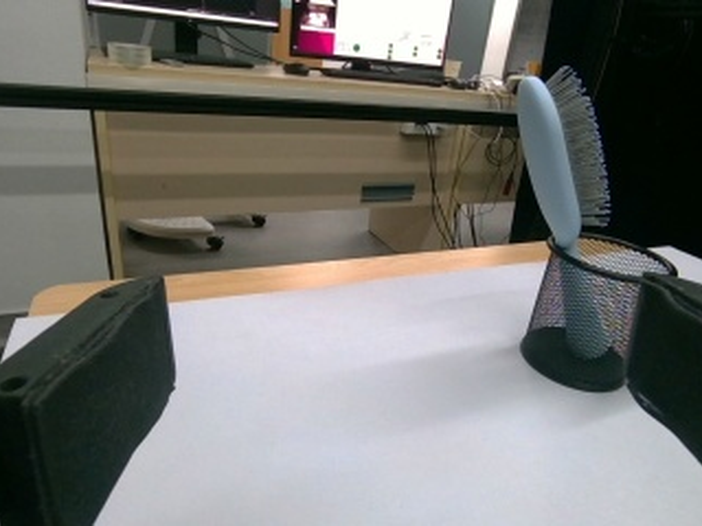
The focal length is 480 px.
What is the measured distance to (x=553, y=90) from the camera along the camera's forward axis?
0.988ft

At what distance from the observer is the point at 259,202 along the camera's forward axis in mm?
1543

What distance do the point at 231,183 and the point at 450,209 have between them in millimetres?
838

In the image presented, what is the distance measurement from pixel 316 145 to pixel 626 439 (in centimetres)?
133.5

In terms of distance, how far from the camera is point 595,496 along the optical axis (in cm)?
26.9

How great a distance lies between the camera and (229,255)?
6.492 ft

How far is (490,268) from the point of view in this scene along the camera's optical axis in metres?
0.557

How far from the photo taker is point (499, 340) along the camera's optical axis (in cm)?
41.4

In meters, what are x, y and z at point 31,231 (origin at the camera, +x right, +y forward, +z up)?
(-0.846, 1.252, 0.084)

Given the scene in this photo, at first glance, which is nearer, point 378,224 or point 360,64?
point 360,64

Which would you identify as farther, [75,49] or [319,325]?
[75,49]

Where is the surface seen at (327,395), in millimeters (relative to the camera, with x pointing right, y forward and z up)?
(-16, 326, -91)

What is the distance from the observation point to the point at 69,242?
1304 mm

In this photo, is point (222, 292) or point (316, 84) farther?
point (316, 84)

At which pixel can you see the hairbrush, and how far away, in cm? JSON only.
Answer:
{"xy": [562, 154], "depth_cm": 29.8}

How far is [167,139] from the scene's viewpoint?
1335 mm

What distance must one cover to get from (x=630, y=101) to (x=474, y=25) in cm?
416.6

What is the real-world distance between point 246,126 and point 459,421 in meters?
1.262
